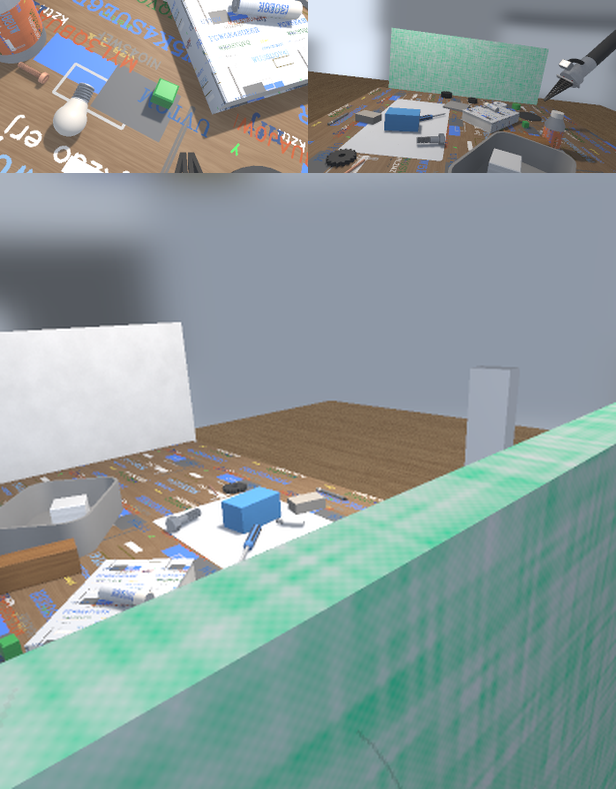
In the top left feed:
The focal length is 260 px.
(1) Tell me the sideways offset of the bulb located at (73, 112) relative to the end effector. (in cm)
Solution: Left by 7.9 cm.
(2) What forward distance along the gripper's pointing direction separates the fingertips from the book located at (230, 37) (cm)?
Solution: 13.2 cm.
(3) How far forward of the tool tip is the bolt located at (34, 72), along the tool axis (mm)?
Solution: 99 mm.
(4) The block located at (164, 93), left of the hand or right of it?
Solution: Left.
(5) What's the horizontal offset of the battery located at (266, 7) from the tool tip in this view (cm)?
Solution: Right by 8.0 cm.
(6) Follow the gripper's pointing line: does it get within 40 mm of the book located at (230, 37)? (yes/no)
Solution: No.
